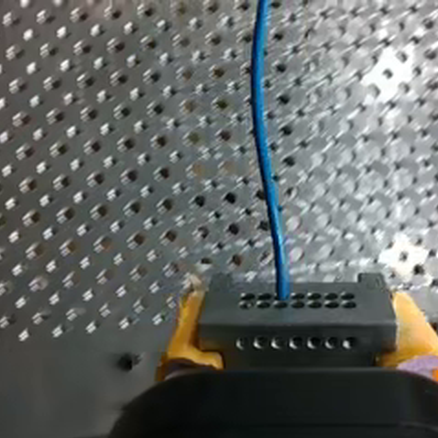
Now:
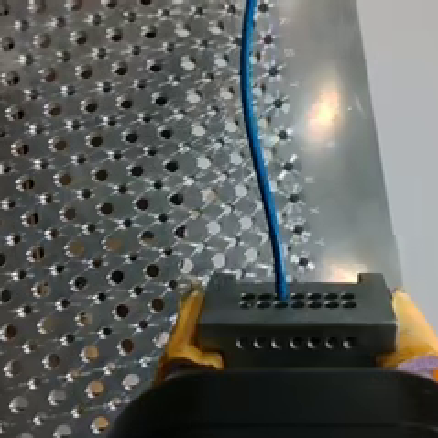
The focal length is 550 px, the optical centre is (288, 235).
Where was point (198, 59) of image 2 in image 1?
out of view
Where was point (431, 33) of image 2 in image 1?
out of view
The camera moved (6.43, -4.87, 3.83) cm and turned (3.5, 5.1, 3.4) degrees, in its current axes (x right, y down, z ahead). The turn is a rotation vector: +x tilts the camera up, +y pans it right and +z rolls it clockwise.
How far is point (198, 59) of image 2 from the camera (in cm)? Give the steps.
Match in image 1: out of view, so can't triangulate
Depth ≈ 33.4 cm
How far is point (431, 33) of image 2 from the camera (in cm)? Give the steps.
Match in image 1: out of view, so can't triangulate
Depth ≈ 37.2 cm
